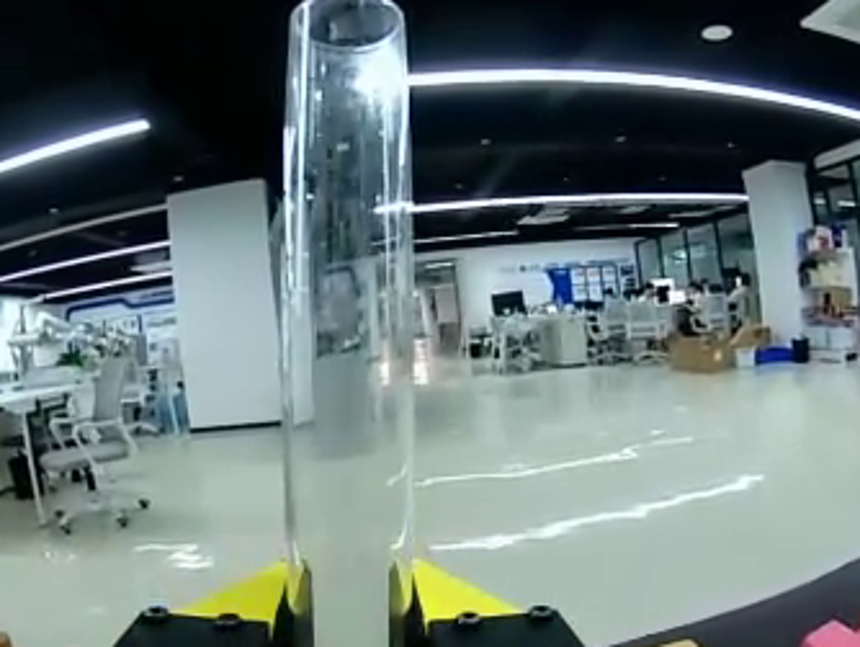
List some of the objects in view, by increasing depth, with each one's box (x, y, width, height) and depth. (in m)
1. white office chair: [39, 356, 110, 178], 2.792 m
2. cardboard box: [667, 335, 67, 39], 5.181 m
3. white office chair: [693, 291, 36, 44], 5.461 m
4. white office chair: [623, 302, 44, 61], 5.629 m
5. white office chair: [590, 299, 38, 64], 5.698 m
6. white desk: [533, 312, 54, 54], 5.769 m
7. white office chair: [492, 314, 46, 60], 5.822 m

